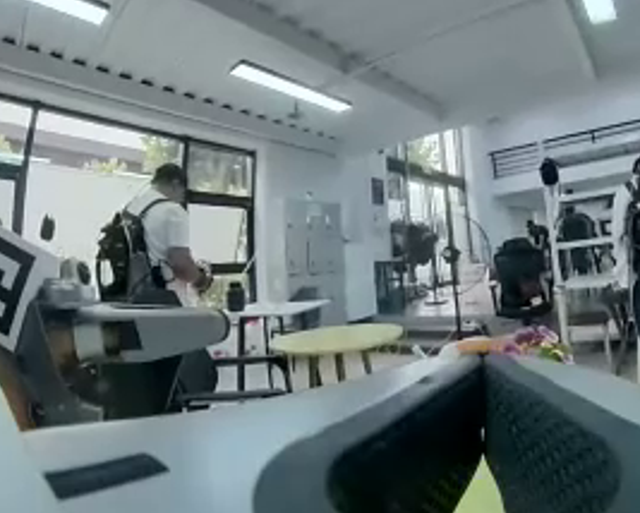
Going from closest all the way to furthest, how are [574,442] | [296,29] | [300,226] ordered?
[574,442], [296,29], [300,226]

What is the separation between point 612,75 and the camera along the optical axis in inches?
95.91

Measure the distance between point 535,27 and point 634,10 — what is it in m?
0.879

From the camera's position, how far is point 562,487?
0.092 metres

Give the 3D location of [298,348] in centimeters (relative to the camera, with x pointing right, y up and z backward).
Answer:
(-9.8, -38.4, -162.5)

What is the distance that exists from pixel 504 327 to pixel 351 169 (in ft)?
10.090

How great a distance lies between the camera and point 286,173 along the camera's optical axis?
16.497ft

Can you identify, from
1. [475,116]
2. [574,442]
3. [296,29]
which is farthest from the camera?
[475,116]

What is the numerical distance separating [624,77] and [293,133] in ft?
13.659

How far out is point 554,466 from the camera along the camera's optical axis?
0.306 feet

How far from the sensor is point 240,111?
4514 millimetres

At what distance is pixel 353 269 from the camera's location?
17.163ft

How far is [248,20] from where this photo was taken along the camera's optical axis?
8.016ft

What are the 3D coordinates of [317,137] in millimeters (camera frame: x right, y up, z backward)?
(-96, 1637, -5110)

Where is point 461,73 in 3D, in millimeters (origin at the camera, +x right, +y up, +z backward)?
(1320, 1851, -3158)

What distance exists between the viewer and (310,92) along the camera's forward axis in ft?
10.171

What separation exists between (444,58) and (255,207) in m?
3.043

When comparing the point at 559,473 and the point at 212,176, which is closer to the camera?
the point at 559,473

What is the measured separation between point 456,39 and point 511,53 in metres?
0.606

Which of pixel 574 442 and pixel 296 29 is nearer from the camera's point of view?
pixel 574 442

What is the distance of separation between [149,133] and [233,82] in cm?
129.5

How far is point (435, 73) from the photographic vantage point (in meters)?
3.210
